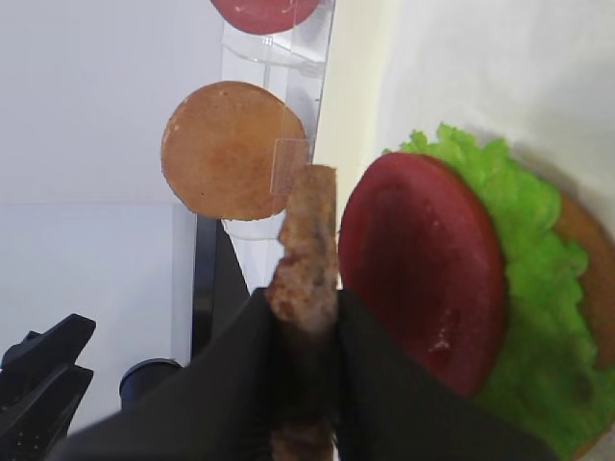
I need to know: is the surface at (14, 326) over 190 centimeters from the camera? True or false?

False.

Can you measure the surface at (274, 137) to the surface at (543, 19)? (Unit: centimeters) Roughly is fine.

20 centimeters.

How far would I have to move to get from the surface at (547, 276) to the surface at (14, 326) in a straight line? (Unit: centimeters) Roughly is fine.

147 centimeters.

